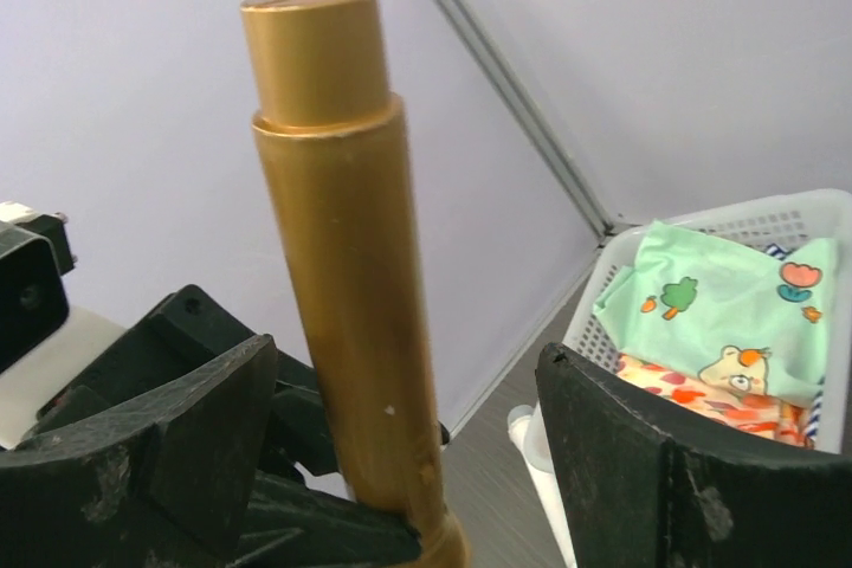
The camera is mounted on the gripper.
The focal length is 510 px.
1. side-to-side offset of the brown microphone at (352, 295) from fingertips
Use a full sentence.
To line the gripper up with the brown microphone at (352, 295), it needs to move 0.4 in to the left.
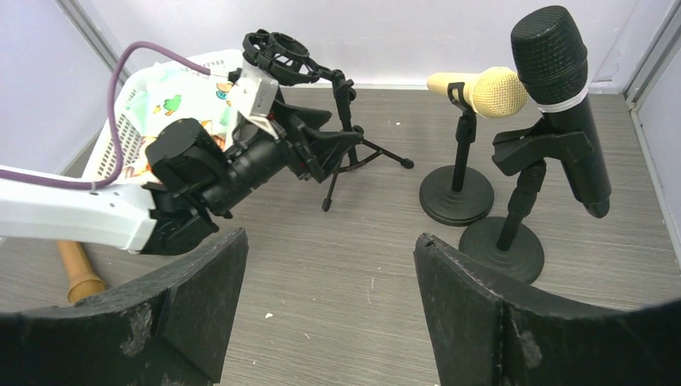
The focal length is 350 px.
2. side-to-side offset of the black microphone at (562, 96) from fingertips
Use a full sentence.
To line the gripper up with the black microphone at (562, 96), it needs to move 6.8 in to the right.
